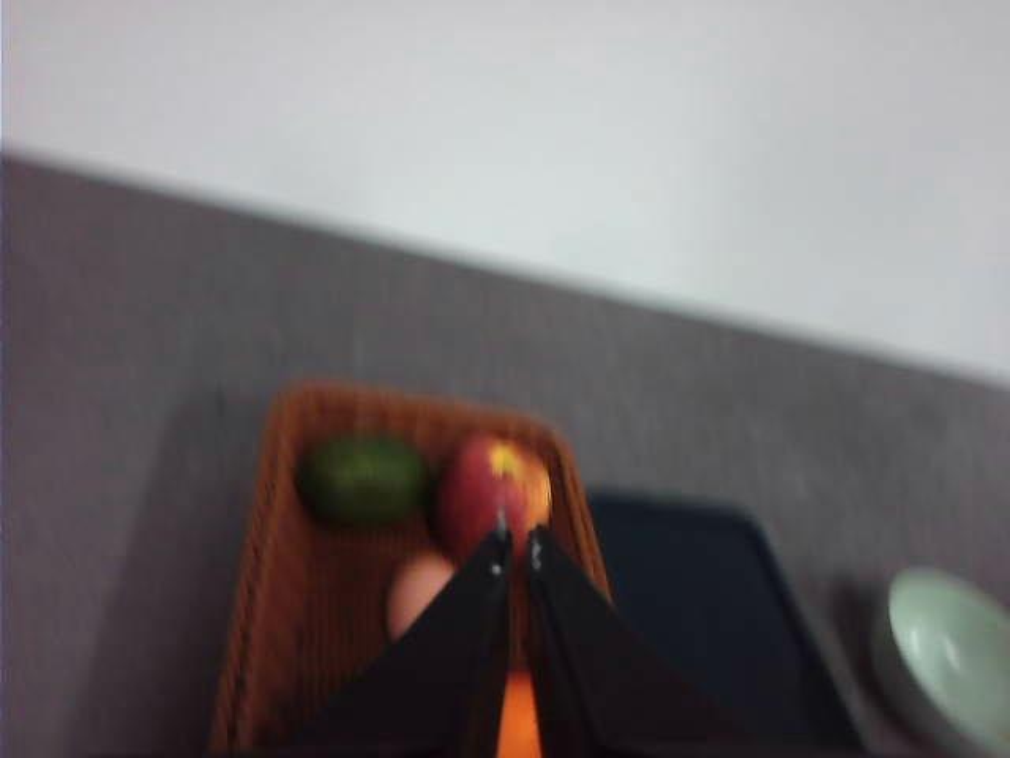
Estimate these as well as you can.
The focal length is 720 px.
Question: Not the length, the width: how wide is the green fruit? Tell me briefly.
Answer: That'd be about 2 in.

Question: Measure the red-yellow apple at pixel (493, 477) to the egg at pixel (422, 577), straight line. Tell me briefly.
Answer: 3 in

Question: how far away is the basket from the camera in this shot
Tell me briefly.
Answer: Approximately 16 in.

